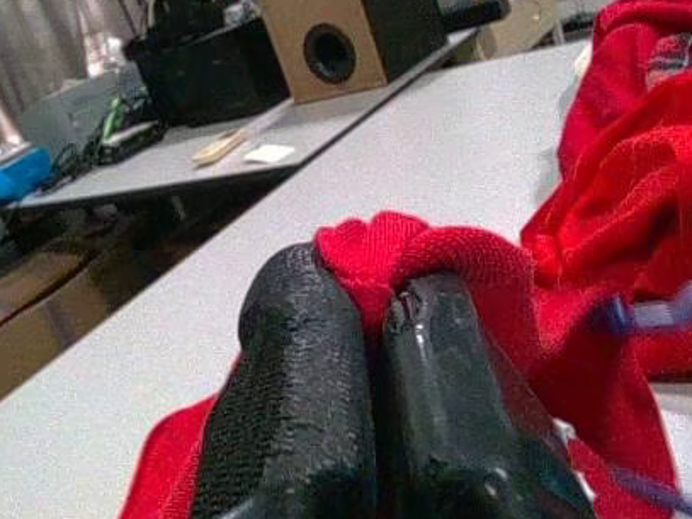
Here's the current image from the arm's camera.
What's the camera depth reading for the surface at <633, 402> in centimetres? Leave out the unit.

26.0

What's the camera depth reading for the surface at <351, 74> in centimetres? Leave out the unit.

123.7

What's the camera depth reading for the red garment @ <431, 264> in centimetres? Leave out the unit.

8.1

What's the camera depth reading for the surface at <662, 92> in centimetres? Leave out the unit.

46.9

